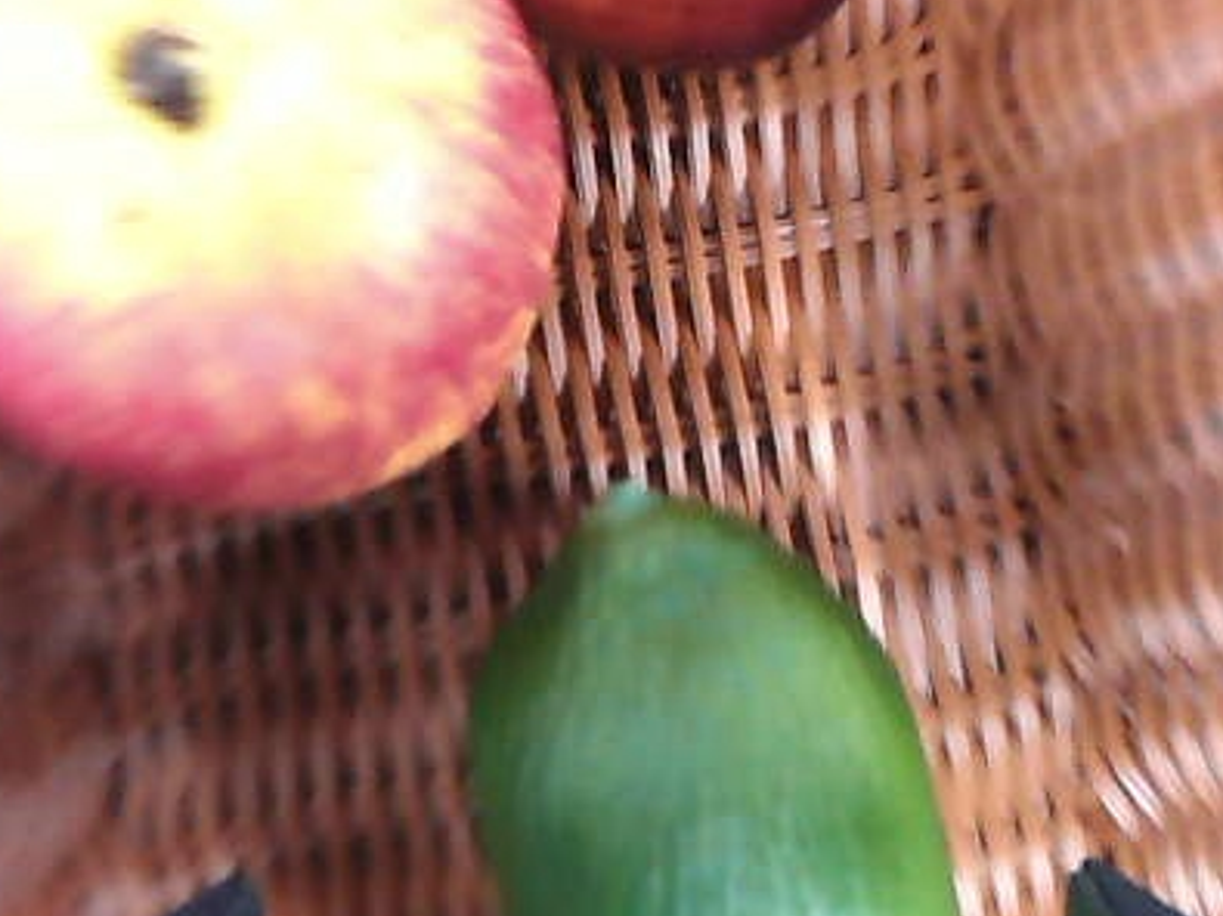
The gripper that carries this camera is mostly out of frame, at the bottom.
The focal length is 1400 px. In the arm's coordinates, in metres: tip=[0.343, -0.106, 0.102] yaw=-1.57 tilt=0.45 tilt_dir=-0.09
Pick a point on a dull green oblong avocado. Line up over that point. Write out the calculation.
Dull green oblong avocado: pixel (729, 883)
Going straight down, the gripper lands at: (674, 887)
Gap right in the picture ≈ 0.005 m
Gap up in the picture ≈ 0.000 m
Picture right, in the arm's axes = (cos(yaw), sin(yaw)) = (cos(-1.57), sin(-1.57)) = (0.001, -1.000)
Picture up, in the arm's axes = (-sin(yaw), cos(yaw)) = (1.000, 0.001)
Move = gap right · picture right + gap up · picture up = 0.005 · (0.001, -1.000) + 0.000 · (1.000, 0.001) = (0.000, -0.005) m
New position = tip + move = (0.343, -0.106) + (0.000, -0.005) = (0.343, -0.111) m
Distance to move = √(0.000² + (-0.005)²) = 0.005 m
Lined up before moving (within 0.02 m)? 0.005 < 0.02, so yes
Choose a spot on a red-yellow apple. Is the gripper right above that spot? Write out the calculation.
Red-yellow apple: pixel (187, 150)
Going straight down, the gripper lands at: (674, 887)
Gap right in the picture ≈ -0.044 m
Gap up in the picture ≈ 0.067 m
Picture right, in the arm's axes = (cos(yaw), sin(yaw)) = (cos(-1.57), sin(-1.57)) = (0.001, -1.000)
Picture up, in the arm's axes = (-sin(yaw), cos(yaw)) = (1.000, 0.001)
Move = gap right · picture right + gap up · picture up = -0.044 · (0.001, -1.000) + 0.067 · (1.000, 0.001) = (0.067, 0.044) m
New position = tip + move = (0.343, -0.106) + (0.067, 0.044) = (0.410, -0.062) m
Distance to move = √(0.067² + 0.044²) = 0.080 m
Lined up (within 0.02 m)? 0.080 ≥ 0.02, so no
